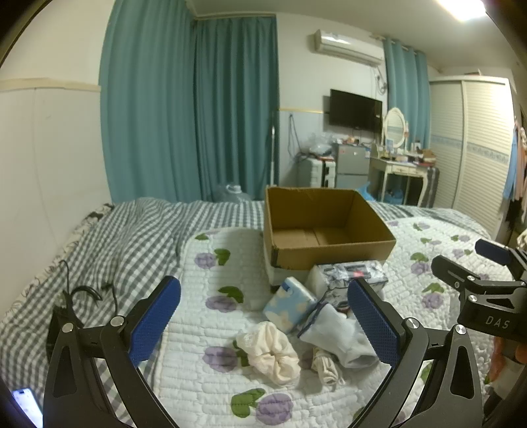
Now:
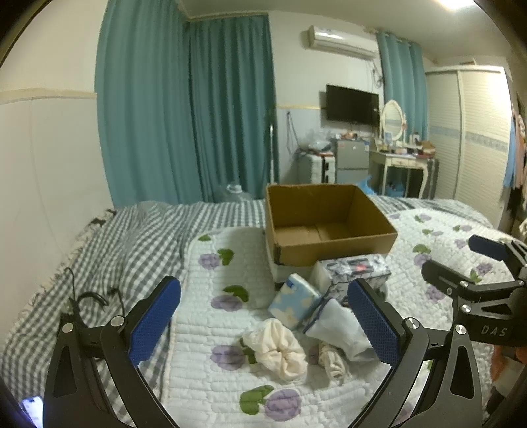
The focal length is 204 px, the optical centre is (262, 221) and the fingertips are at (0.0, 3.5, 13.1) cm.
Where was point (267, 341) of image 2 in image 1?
[261, 344]
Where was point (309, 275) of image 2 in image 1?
[305, 279]
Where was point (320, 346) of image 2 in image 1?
[314, 351]
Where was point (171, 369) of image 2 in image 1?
[162, 368]
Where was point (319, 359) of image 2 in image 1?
[312, 364]
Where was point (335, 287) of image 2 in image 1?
[331, 292]
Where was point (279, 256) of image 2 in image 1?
[276, 259]
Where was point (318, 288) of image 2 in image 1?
[314, 292]
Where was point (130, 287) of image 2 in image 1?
[125, 284]
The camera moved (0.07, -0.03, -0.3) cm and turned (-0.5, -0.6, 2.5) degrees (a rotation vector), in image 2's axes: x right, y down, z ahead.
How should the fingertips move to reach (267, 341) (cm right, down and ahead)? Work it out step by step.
Match in image 1: (261, 344)
Lens distortion: too large to triangulate
Depth by eye ≈ 20.6 cm
Right of the camera ≈ 0.6 cm
Down from the camera ≈ 13.9 cm
From the fingertips = (right, down, depth) - fingertips = (0.6, 13.9, 20.6) - (0.0, 3.5, 13.1) = (0.6, 10.4, 7.5) cm
If I closed now, would that point be between the fingertips? no
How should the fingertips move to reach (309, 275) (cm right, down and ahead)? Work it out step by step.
Match in image 1: (305, 279)
Lens distortion: small
With the camera's turn undone = (305, 279) rotated by (0.5, 0.6, -2.5) degrees = (310, 275)
Shift in x = 310 - 309 = 1 px, too small to triangulate
Depth by eye ≈ 30.9 cm
Right of the camera ≈ 7.5 cm
Down from the camera ≈ 8.6 cm
From the fingertips = (right, down, depth) - fingertips = (7.5, 8.6, 30.9) - (0.0, 3.5, 13.1) = (7.5, 5.1, 17.8) cm
If I closed now, would that point be between the fingertips? no
